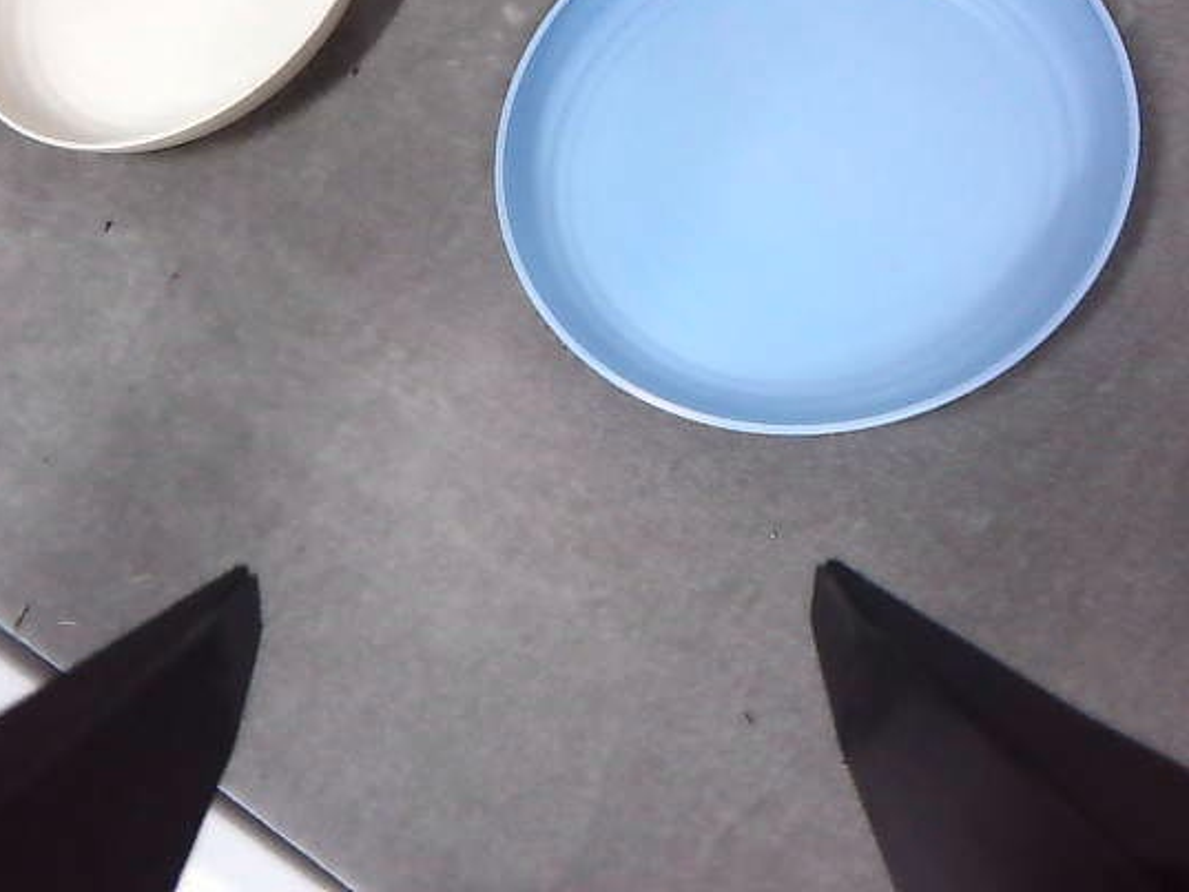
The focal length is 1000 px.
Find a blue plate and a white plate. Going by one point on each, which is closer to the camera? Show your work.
Blue plate: at (820, 127), depth: about 34.3 cm
White plate: at (131, 18), depth: about 43.9 cm
Compare the depths: 34.3 < 43.9
Closer to the camera: blue plate
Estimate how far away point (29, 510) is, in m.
0.387
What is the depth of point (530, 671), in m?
0.321
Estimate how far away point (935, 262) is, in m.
0.319
